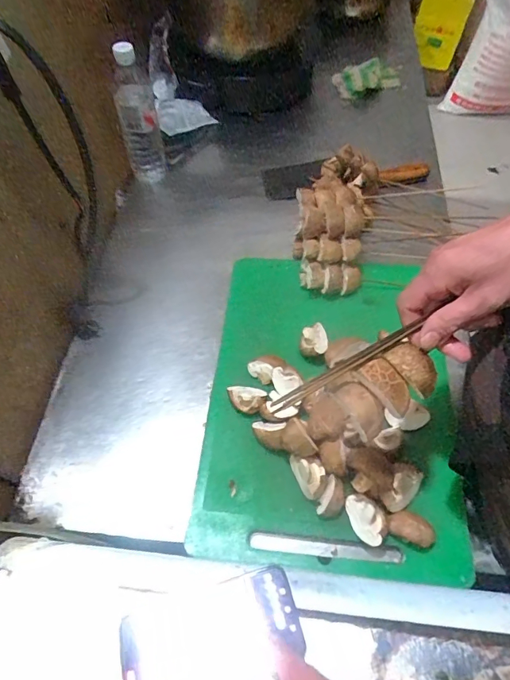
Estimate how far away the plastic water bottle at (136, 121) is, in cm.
81.7
